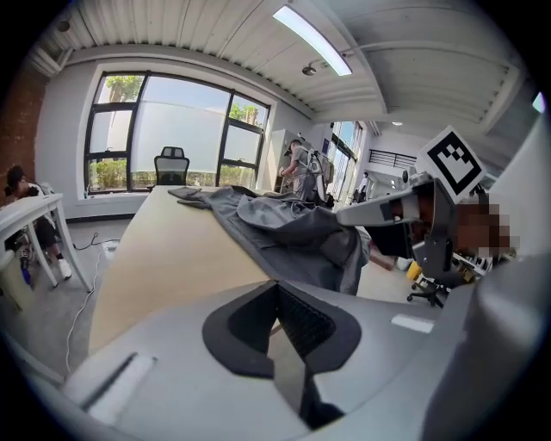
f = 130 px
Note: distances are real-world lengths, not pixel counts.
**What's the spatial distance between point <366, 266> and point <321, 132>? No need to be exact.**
As the crow flies, point <366, 266> to point <321, 132> is 382 cm.

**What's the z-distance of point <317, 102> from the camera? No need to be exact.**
The camera's distance to point <317, 102> comes out to 241 cm.

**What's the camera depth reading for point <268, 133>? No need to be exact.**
Point <268, 133> is at a depth of 260 cm.

